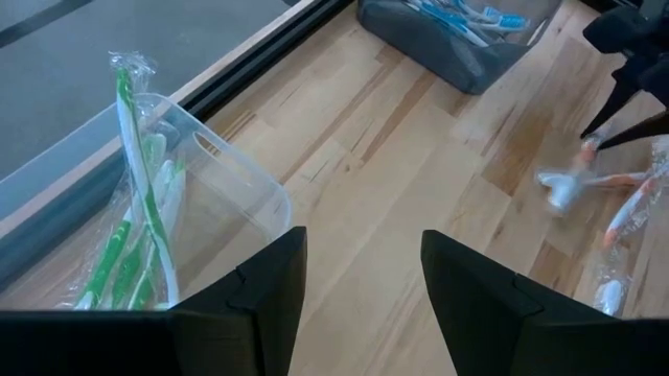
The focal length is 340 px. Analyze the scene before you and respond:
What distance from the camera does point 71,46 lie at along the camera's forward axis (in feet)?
4.367

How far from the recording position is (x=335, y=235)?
0.949 feet

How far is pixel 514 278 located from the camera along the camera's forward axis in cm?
7.2

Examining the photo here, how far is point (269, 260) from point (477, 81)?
35.5 centimetres

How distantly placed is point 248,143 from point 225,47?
1351 millimetres

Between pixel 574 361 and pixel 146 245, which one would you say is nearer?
pixel 574 361

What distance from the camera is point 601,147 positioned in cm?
37.4

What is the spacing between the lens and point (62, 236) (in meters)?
0.244

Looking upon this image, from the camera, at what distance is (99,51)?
1.343 m

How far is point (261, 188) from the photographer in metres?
0.295

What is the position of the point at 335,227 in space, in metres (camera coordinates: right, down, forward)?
(-0.001, 0.031, 0.292)

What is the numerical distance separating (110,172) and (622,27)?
0.458 metres

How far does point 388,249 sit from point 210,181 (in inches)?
6.41

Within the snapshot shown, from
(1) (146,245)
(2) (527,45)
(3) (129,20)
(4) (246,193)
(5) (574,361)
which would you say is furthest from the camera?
(3) (129,20)

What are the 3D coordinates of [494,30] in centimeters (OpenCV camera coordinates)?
(18.4, -18.6, 39.1)

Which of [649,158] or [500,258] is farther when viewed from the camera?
[649,158]

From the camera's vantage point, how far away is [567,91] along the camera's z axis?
16.20 inches
